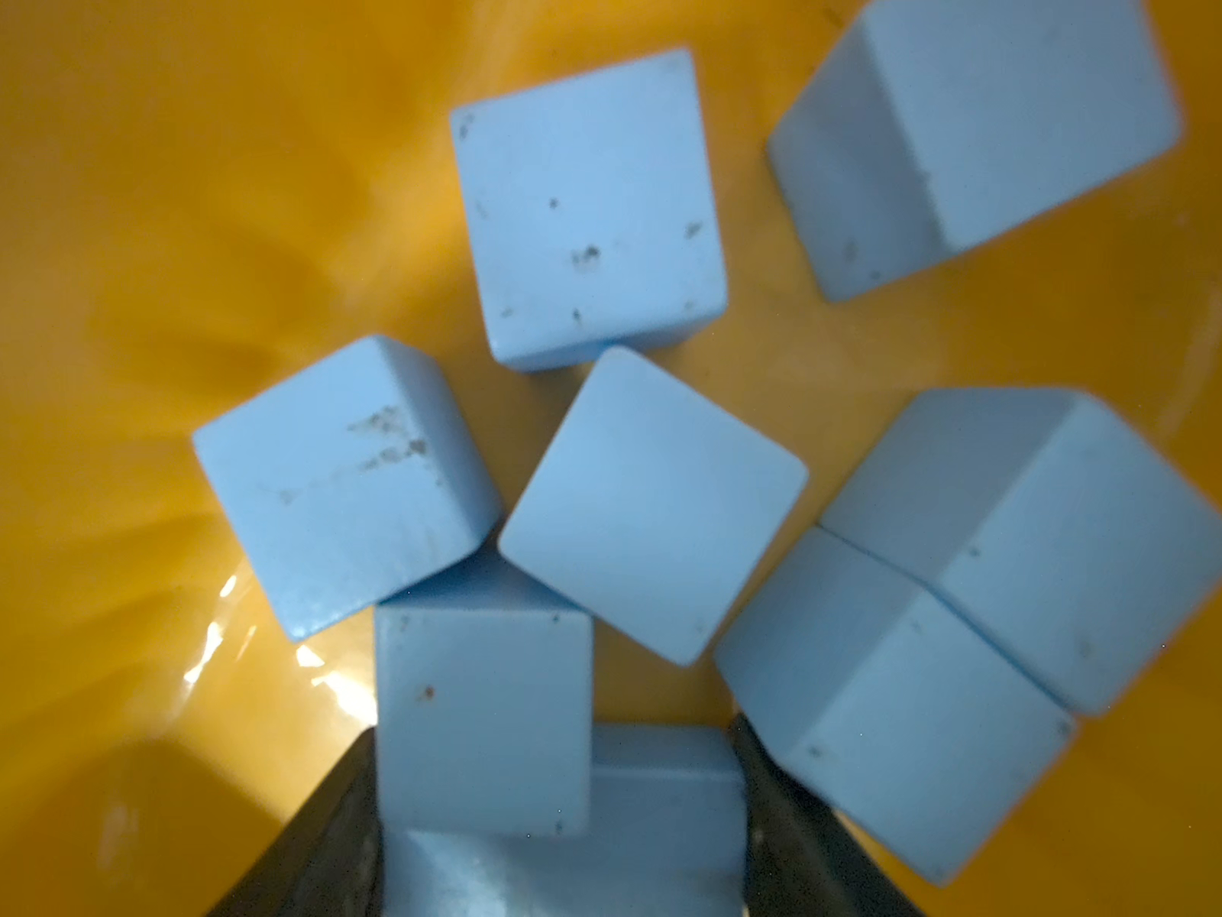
In the camera image, which way does the gripper travel when it goes straight from the blue block at (346, 472) over to the shorter block at (890, 711): right or left?
right
If a sheet slid horizontally across the camera's lens and covered the light-blue block at (580, 157) before the shorter block at (890, 711), which side did it come in from, left or right?
left
Suppose a bug flipped the camera feed horizontally. Would the blue block at (346, 472) then show up to the right or left of the light-blue block at (580, 157)?
right
Picture a shutter sliding down over the image from the top. Which gets covered first: the blue block at (346, 472) or the shorter block at (890, 711)?
the blue block
